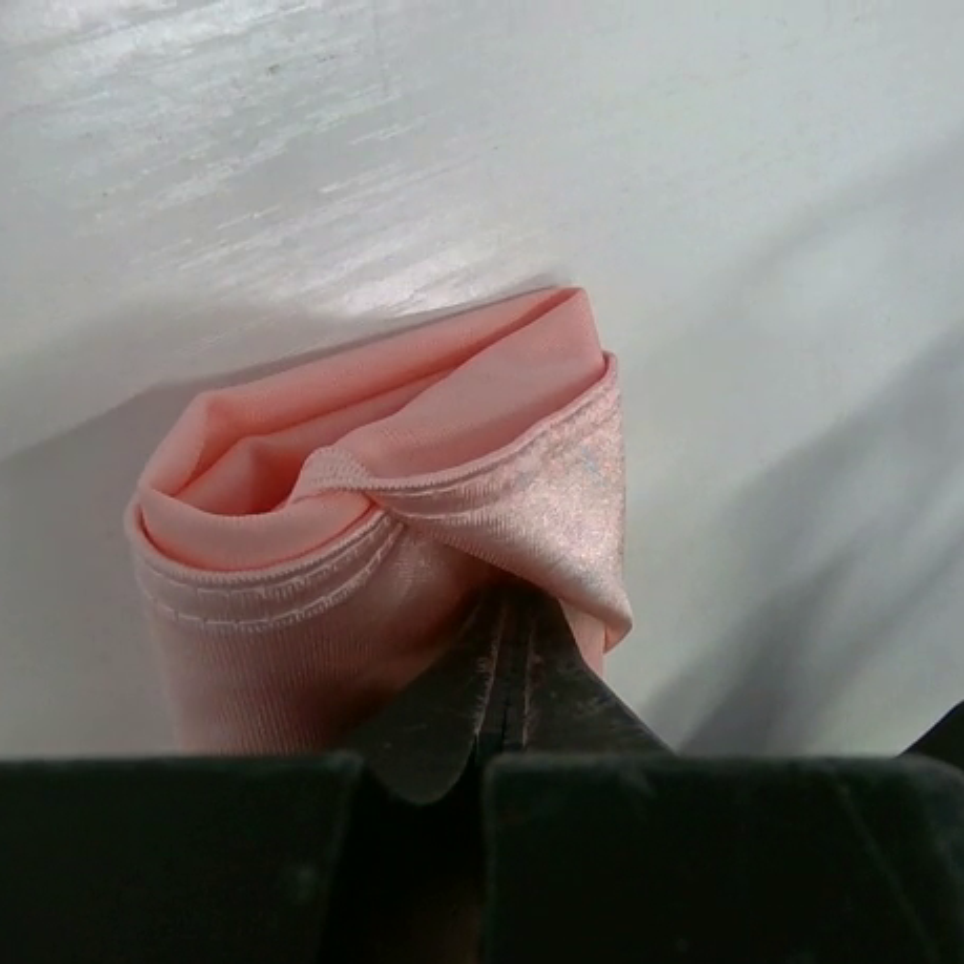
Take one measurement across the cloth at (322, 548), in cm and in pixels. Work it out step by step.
True span ≈ 7.2 cm
Opposite edges: (146, 598), (621, 466)
Apparent span = sqrt((621 - 146)^2 + (598 - 466)^2) = 493 px
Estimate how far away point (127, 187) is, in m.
0.094
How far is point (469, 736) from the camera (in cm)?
8.2
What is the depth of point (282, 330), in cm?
11.2
